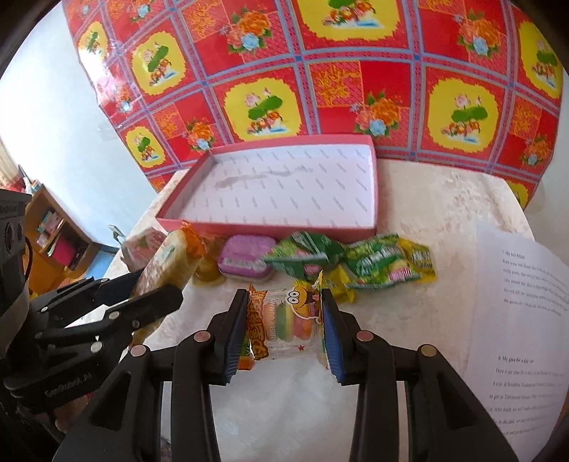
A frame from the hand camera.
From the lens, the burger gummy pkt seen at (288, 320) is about 0.101 meters away.
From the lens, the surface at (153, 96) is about 0.275 meters away.
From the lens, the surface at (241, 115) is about 0.296 meters away.
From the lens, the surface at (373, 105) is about 0.232 meters away.
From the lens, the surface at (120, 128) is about 0.346 meters away.
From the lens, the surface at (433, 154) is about 0.254 meters away.
